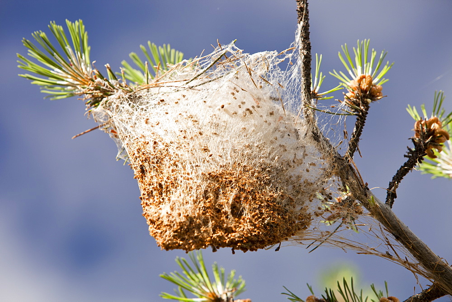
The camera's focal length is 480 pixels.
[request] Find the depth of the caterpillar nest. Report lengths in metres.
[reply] It's roughly 0.367 m from the lens.
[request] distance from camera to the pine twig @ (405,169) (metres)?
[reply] The depth is 0.389 m.
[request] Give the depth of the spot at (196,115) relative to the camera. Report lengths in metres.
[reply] Maybe 0.385 m.
